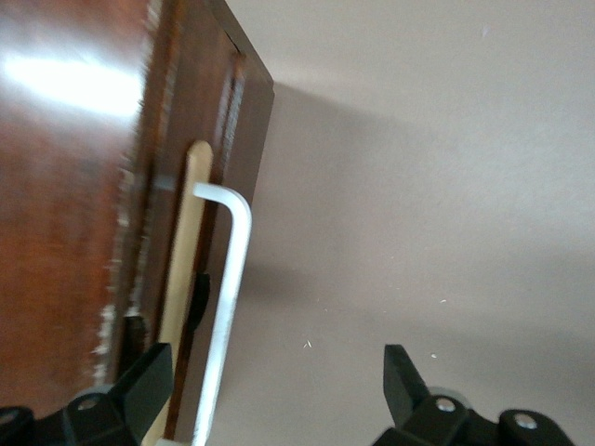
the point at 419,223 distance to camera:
32.8 cm
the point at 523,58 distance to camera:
30.2 cm
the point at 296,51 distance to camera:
32.0 cm
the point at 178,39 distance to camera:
13.7 cm
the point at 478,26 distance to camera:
30.2 cm
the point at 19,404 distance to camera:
14.7 cm
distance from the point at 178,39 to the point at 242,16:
21.7 cm
